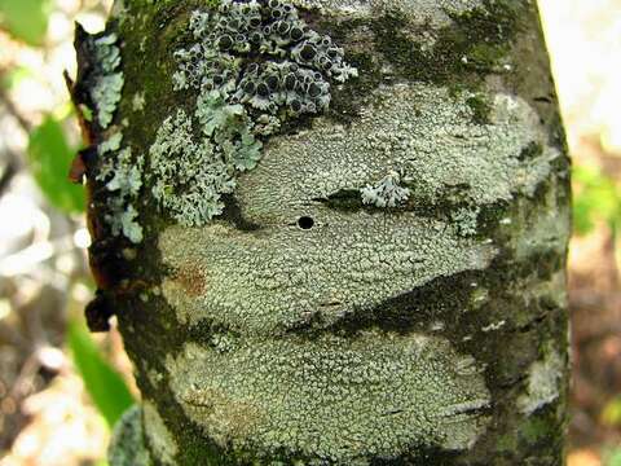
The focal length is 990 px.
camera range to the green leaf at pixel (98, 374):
224 millimeters.
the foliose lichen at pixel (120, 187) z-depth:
123 millimeters.
